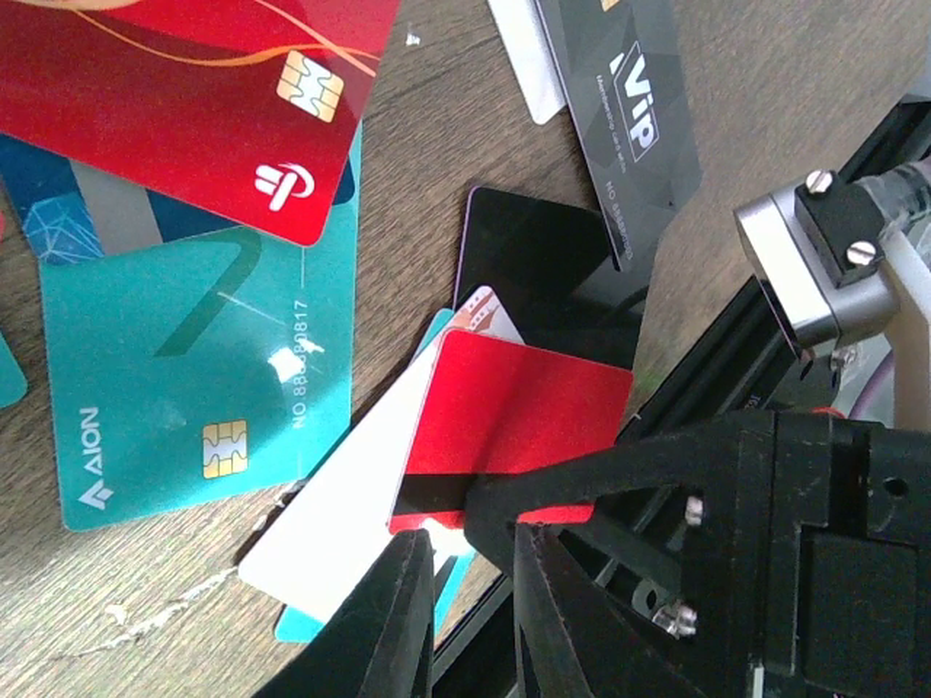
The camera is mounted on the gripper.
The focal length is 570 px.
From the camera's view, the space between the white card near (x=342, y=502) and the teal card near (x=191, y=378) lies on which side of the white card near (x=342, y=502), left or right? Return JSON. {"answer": "left"}
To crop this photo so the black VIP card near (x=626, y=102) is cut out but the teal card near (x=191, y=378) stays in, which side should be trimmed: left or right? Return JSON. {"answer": "right"}
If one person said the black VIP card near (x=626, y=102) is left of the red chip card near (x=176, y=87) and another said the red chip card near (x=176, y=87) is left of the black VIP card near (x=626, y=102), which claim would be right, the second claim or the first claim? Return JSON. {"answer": "the second claim"}
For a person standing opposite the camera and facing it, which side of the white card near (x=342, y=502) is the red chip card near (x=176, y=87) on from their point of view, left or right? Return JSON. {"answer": "right"}
